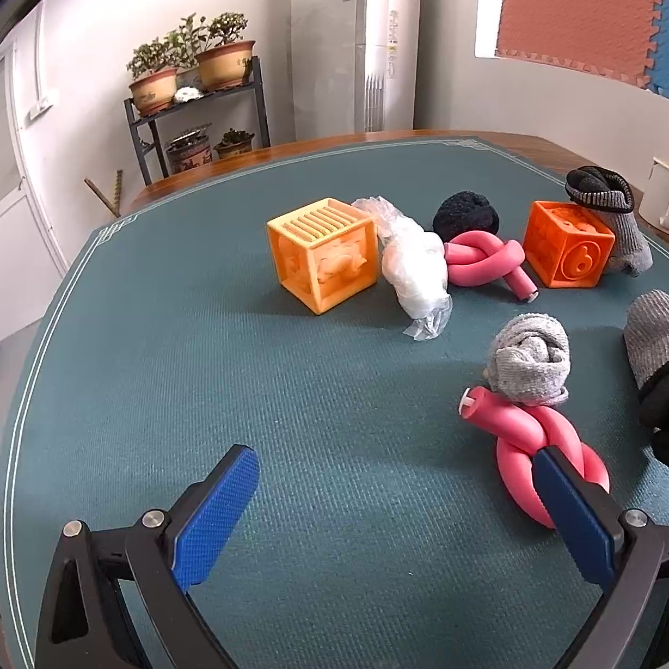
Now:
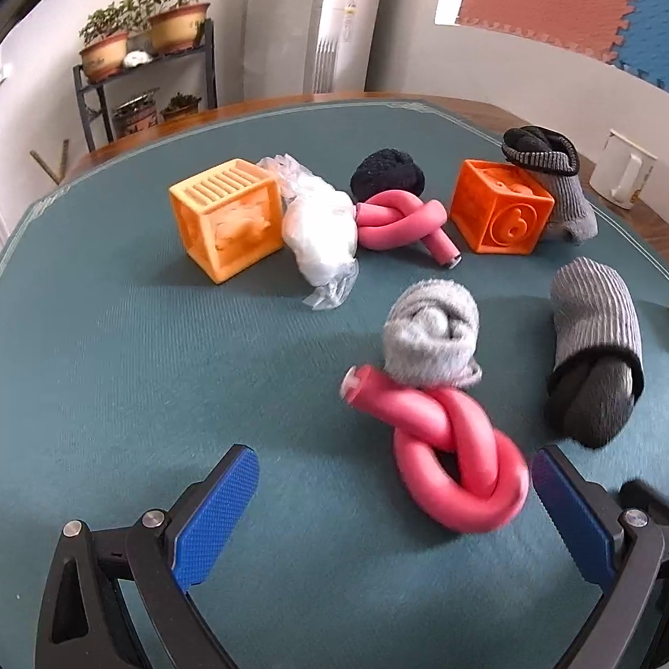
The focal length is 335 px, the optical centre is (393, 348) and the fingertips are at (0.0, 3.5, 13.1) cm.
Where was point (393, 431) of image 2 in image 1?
[495, 445]
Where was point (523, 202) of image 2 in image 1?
[589, 239]
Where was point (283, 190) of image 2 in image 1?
[379, 230]
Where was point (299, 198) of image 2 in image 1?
[397, 239]
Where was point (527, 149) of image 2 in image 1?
[589, 189]
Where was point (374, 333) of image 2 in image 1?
[469, 361]
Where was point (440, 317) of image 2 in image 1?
[542, 344]
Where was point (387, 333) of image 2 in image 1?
[499, 358]
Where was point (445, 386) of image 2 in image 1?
[541, 404]
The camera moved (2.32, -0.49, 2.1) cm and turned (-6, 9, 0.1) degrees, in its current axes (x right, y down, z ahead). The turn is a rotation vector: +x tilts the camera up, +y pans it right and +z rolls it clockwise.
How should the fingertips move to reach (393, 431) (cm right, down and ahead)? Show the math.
Same point in image 1: (495, 445)
Lens distortion: too large to triangulate
Depth ≈ 14.2 cm
Right of the camera = (x - centre x) * depth / focal length = (393 - 393) * 14.2 / 335 = 0.0 cm
Down from the camera = (y - centre y) * depth / focal length = (431 - 348) * 14.2 / 335 = 3.5 cm
Offset = (right, down, depth) - fingertips = (0.0, 3.5, 14.2) - (0.0, 3.5, 13.1) = (0.0, 0.0, 1.1) cm
Between the fingers? maybe
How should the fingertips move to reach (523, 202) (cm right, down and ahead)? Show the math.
Same point in image 1: (589, 239)
Lens distortion: too large to triangulate
Depth ≈ 19.6 cm
Right of the camera ≈ 8.7 cm
Down from the camera ≈ -9.8 cm
Offset = (right, down, depth) - fingertips = (8.7, -9.8, 19.6) - (0.0, 3.5, 13.1) = (8.7, -13.3, 6.5) cm
Between the fingers? no
